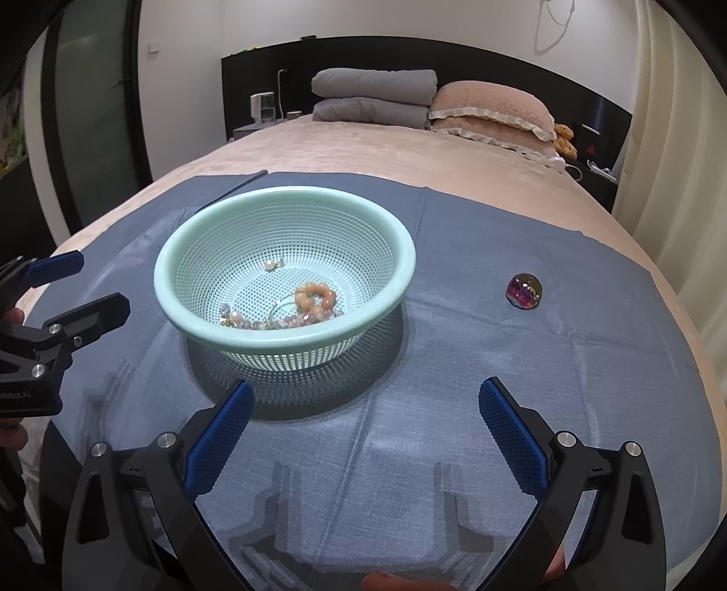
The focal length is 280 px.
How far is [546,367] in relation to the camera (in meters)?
0.217

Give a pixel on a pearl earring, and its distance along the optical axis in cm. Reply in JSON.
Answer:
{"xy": [271, 264], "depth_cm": 28.6}

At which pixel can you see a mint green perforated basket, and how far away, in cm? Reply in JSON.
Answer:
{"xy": [173, 291], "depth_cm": 15.7}

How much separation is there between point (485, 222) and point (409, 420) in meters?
0.347

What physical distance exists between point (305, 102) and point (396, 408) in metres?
1.968

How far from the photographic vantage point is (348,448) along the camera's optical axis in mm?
167

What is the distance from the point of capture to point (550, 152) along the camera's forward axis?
96.8cm

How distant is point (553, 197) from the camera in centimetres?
58.1

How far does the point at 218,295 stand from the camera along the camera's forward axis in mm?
246

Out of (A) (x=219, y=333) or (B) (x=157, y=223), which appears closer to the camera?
(A) (x=219, y=333)

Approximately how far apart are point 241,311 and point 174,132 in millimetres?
1969

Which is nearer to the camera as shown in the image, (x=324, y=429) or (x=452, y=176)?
(x=324, y=429)

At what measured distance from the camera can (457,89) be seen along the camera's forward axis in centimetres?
104.1

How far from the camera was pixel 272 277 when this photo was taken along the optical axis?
0.919ft

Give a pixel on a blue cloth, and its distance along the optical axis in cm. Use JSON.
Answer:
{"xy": [500, 364], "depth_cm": 22.0}

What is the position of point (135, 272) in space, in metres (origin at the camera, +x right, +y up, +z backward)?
(-0.310, 0.040, -0.285)

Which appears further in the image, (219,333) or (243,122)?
(243,122)

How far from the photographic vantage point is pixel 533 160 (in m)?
0.939

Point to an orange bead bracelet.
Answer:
[316,293]

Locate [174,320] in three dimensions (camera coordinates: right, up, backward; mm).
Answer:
(-111, -11, -137)

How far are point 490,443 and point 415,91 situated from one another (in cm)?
141.2
